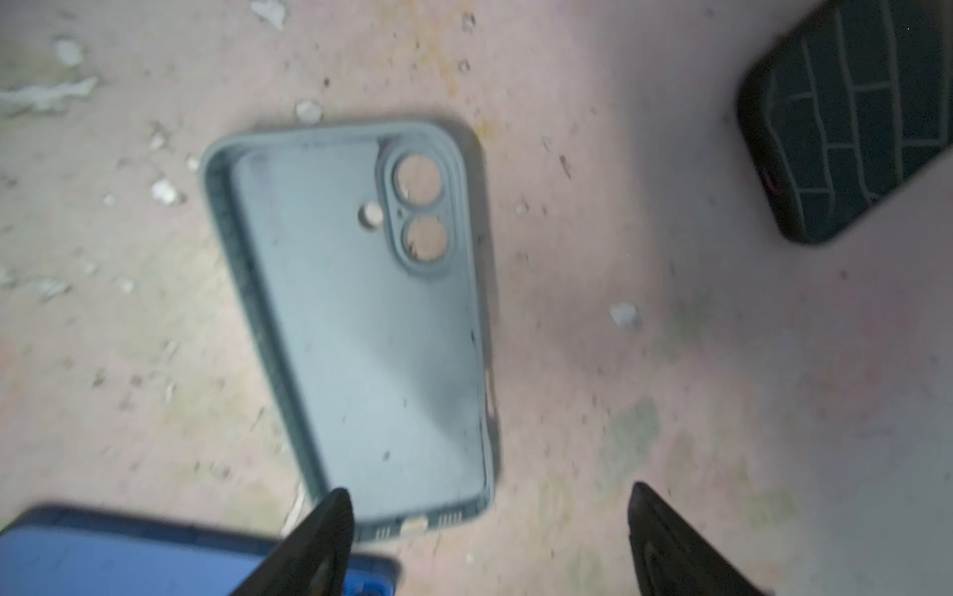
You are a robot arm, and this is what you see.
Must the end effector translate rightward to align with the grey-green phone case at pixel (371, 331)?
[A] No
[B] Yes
A
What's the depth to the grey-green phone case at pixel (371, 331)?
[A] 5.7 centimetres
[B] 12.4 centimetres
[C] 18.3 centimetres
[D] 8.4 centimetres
B
